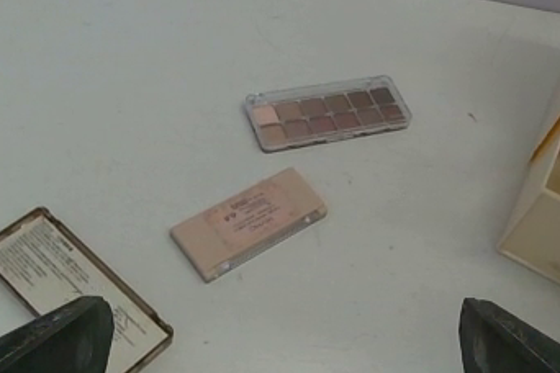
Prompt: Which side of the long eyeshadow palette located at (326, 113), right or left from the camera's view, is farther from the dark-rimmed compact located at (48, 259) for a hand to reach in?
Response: right

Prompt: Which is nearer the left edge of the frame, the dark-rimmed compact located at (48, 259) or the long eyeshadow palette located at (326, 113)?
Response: the dark-rimmed compact

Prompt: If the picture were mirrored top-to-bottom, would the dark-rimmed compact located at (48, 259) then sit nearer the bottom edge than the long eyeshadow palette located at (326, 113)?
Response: no

